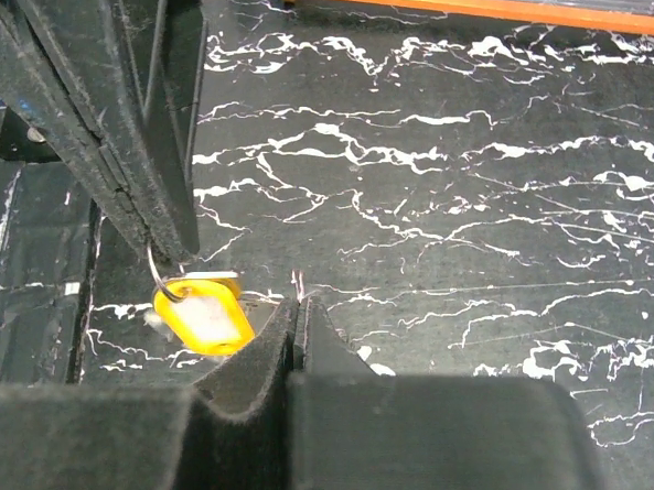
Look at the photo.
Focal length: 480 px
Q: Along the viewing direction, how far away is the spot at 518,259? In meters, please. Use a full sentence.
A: Along the camera's viewing axis, the spot at 518,259 is 0.38 m out.
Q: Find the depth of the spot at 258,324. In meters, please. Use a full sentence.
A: Along the camera's viewing axis, the spot at 258,324 is 0.35 m out.
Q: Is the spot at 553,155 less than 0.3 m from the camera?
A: no
